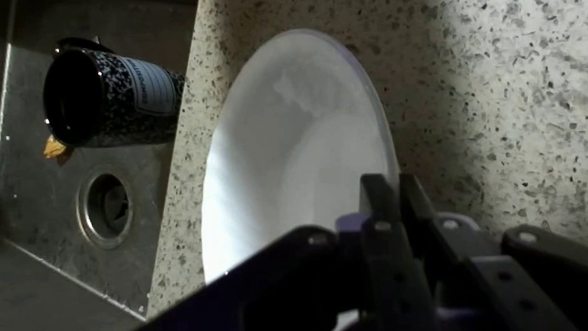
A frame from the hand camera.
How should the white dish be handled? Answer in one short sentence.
Grip it firmly by the rim and keep it steady so it doesn't drop or hit the counter.
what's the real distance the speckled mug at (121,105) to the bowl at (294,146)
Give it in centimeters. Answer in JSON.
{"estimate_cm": 21.4}
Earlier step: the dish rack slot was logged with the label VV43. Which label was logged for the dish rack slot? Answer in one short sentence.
The dish rack slot was logged with the label VV43.
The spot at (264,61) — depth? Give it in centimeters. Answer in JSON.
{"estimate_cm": 23.1}
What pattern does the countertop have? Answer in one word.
Speckled
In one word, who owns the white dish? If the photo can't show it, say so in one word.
Unknown
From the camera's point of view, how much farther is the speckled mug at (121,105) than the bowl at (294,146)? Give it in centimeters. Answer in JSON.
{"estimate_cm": 15.3}
